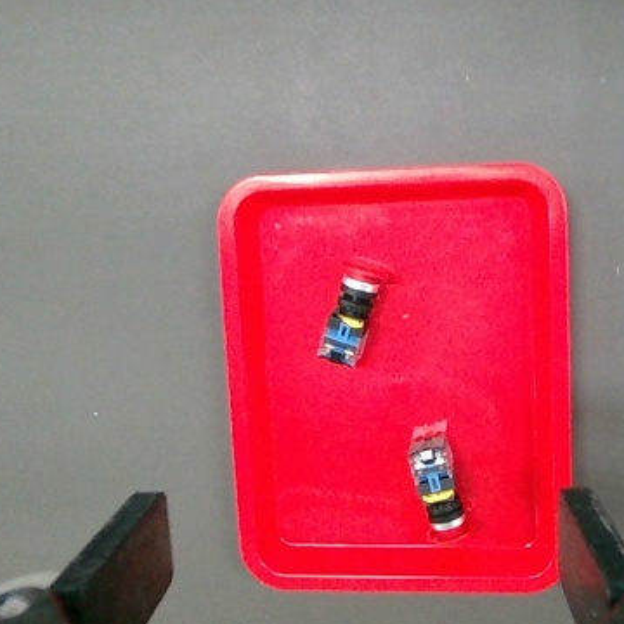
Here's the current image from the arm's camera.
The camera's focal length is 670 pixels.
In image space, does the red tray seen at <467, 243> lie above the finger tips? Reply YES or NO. YES.
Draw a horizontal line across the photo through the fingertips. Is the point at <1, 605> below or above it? In the photo, the point at <1, 605> is below the fingertips.
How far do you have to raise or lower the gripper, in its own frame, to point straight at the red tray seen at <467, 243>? It's 6.0 cm up.
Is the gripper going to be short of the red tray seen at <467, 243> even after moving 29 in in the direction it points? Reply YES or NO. NO
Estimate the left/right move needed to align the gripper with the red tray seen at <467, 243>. Maybe 5.5 cm to the right.
